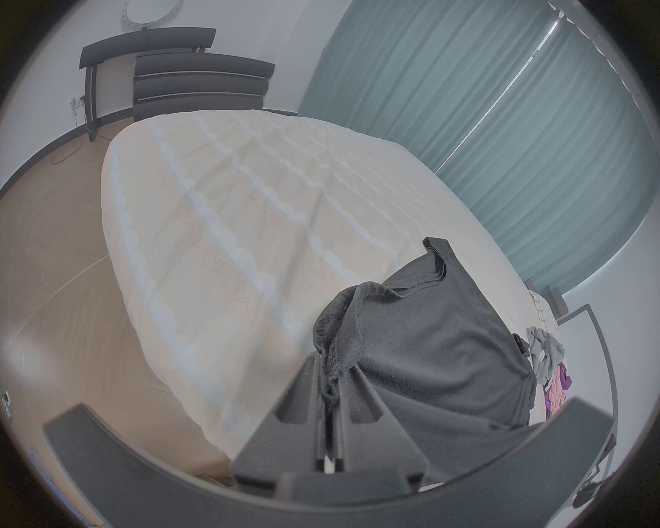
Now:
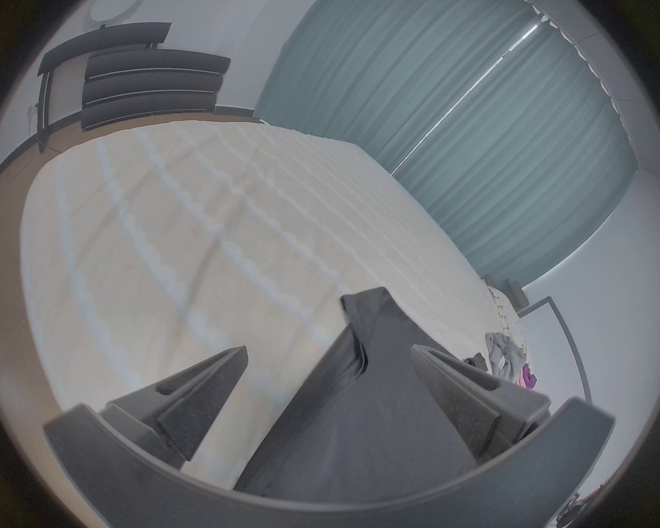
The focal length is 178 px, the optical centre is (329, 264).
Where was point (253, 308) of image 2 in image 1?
[355, 243]
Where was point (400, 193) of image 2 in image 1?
[444, 190]
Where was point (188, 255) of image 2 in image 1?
[301, 198]
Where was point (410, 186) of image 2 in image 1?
[453, 185]
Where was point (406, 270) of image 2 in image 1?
[458, 249]
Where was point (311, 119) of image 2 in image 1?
[354, 121]
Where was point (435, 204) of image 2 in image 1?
[476, 204]
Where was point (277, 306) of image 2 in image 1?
[371, 245]
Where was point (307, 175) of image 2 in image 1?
[370, 163]
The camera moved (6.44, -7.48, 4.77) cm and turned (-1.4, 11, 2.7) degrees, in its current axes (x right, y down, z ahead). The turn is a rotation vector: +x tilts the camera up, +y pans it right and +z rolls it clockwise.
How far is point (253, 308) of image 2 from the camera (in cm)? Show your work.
Match in image 1: (355, 243)
Lens distortion: small
Without the rotation = (355, 243) rotated by (1.4, -11, -2.7) degrees = (320, 238)
Parallax in y = 238 − 308 = -70 px
Pixels from centre = 238 − 264 = -26 px
Depth = (focal length × move down − pixels from centre × move ahead) ÷ parallax = (178 × (-7.48) − (-26) × 4.77) ÷ (-70) = (-1331.44 − (-124.02)) ÷ (-70) = -1207.42 ÷ (-70) = 17.2 cm
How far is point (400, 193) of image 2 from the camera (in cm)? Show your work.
Match in image 1: (444, 190)
Lens distortion: too large to triangulate
Depth ≈ 89.4 cm
